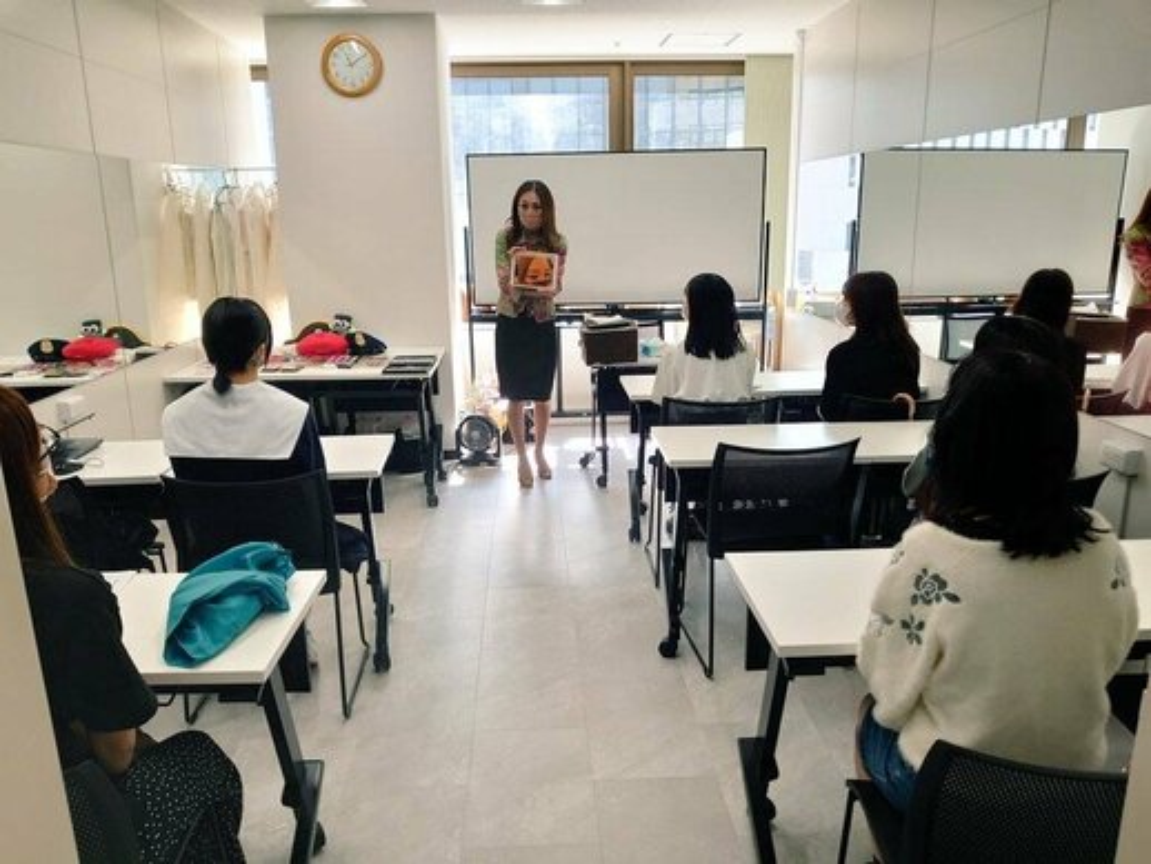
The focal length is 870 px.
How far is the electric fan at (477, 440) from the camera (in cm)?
535.9
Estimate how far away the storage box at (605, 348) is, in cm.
483.6
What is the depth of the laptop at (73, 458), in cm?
295.2
